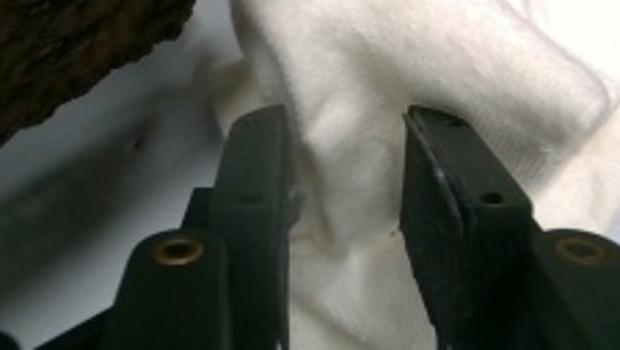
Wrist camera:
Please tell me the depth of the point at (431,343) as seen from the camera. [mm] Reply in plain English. Somewhere near 101 mm.
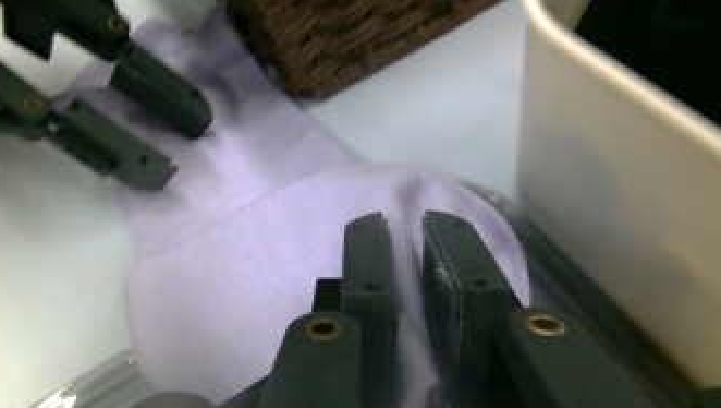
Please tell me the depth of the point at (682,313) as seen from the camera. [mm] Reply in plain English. Somewhere near 105 mm.
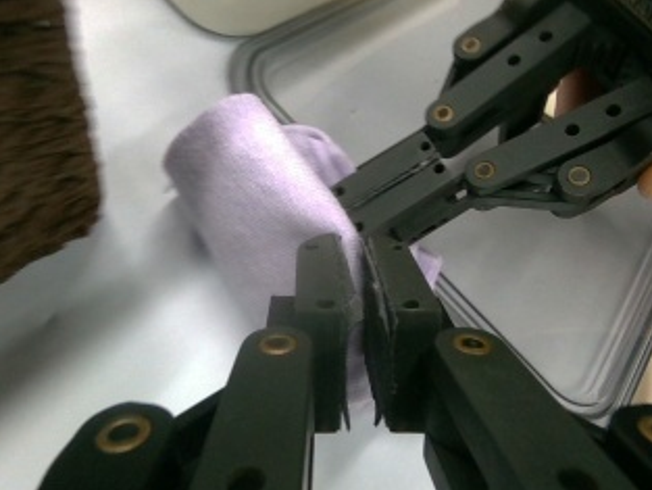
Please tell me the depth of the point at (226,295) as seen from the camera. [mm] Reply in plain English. Somewhere near 139 mm.
